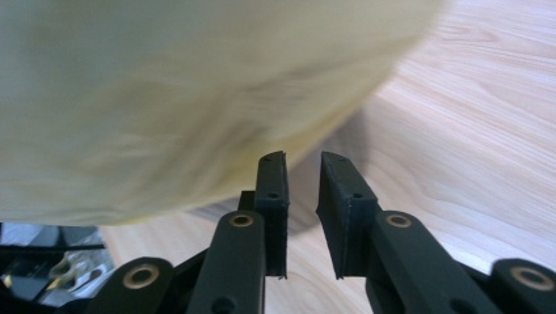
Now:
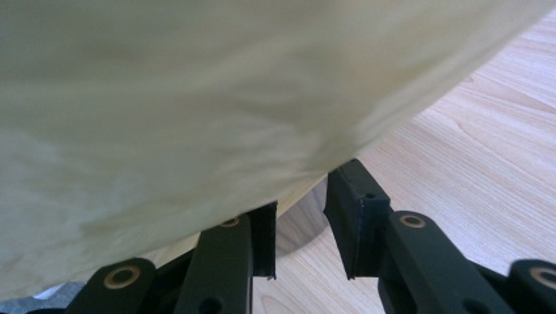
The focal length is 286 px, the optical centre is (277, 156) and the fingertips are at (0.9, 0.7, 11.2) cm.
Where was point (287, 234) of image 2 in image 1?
[295, 216]
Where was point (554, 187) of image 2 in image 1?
out of view
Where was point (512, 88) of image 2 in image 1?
[541, 42]
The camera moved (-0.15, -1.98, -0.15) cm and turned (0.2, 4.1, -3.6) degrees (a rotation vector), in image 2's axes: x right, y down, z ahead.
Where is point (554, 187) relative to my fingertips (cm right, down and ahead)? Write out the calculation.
In image 1: out of view, so can't triangulate
Estimated depth ≈ 21.2 cm
Right of the camera ≈ 20.7 cm
Down from the camera ≈ 2.3 cm
From the fingertips = (right, down, depth) − fingertips = (20.7, 2.3, 21.2) − (0.9, 0.7, 11.2) = (19.8, 1.6, 10.0) cm
Is that point where the fingertips would close? no
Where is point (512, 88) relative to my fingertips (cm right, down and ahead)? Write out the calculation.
In image 1: (541, 42)
Lens distortion: small
With the camera's turn undone = (541, 42) rotated by (-0.2, -4.1, 3.6) degrees = (511, 65)
Shift in y = 65 − 88 = -23 px
Pixels from centre = 65 − 156 = -91 px
Depth = (focal length × move down − pixels from centre × move ahead) / shift = (286 × (-1.98) − (-91) × (-0.15)) / (-23) = (-566.28 − 13.65) / (-23) = -579.93 / (-23) = 25.2 cm
Right of the camera ≈ 20.9 cm
Down from the camera ≈ -6.1 cm
From the fingertips = (right, down, depth) − fingertips = (20.9, -6.1, 25.2) − (0.9, 0.7, 11.2) = (20.0, -6.8, 14.0) cm
Is that point where the fingertips would close? no
